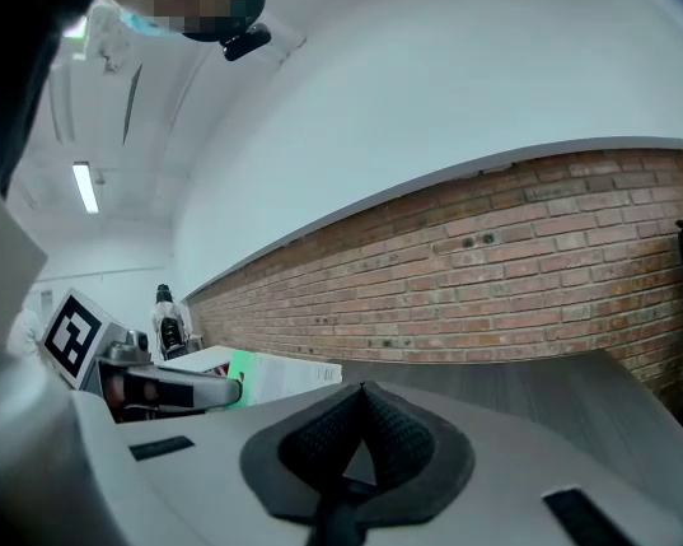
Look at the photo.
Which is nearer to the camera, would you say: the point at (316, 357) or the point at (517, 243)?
Measured from the camera, the closer of the point at (316, 357) and the point at (517, 243) is the point at (517, 243).
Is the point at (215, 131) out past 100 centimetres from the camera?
yes
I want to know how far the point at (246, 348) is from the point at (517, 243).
distance from the point at (246, 348) to the point at (517, 243) is roughly 200.1 centimetres
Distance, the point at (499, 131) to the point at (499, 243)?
A string stretched from the point at (499, 131) to the point at (499, 243) would measure 35.0 centimetres.
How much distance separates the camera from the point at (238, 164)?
The picture puts the point at (238, 164) at a depth of 126.7 centimetres.
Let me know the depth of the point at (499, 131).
Looking through the camera, the point at (499, 131) is about 37.3 centimetres away.
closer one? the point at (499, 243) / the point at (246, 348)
Of the point at (499, 243) and the point at (246, 348), the one in front from the camera's view is the point at (499, 243).
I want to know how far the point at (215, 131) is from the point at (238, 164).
The estimated distance from the point at (238, 164) to the point at (215, 131) is 105.4 centimetres.
